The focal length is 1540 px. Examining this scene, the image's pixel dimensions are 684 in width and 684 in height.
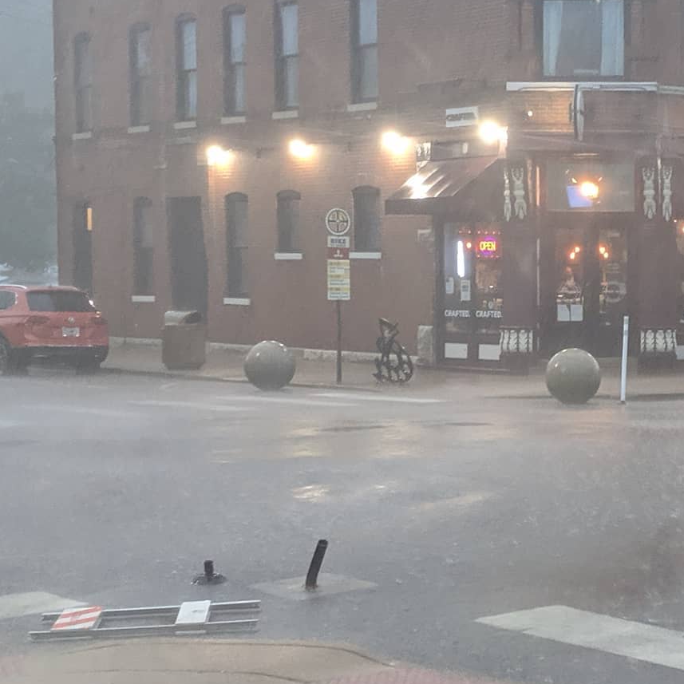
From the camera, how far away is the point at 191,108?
34193 mm

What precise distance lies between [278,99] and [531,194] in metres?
7.28

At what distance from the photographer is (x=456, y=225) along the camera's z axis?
27.8m

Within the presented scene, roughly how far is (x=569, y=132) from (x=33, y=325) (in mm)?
10082

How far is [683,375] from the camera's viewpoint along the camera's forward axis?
86.5 feet

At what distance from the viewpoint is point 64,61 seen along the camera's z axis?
123 ft

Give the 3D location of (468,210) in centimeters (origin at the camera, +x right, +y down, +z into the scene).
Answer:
(220, -228, 2662)

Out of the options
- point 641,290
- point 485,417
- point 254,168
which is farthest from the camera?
point 254,168

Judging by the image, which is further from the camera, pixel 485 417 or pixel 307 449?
pixel 485 417

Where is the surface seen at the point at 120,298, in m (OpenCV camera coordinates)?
(-5.28, -1.03, 36.51)

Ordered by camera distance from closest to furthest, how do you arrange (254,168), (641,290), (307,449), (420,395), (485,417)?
(307,449), (485,417), (420,395), (641,290), (254,168)

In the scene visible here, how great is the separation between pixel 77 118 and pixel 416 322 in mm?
13093

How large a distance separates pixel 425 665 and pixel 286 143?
24.9m

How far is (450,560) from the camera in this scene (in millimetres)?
9459

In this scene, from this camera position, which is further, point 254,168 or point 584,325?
point 254,168

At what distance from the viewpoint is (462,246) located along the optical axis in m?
27.7

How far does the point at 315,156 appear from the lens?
100 ft

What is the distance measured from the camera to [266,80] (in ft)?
104

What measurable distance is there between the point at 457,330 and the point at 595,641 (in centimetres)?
2055

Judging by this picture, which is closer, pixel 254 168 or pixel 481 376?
pixel 481 376

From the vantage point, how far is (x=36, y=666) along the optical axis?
6.86 metres

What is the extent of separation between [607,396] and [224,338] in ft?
43.6

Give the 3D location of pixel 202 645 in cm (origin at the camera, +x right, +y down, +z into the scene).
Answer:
(-65, 141, 715)
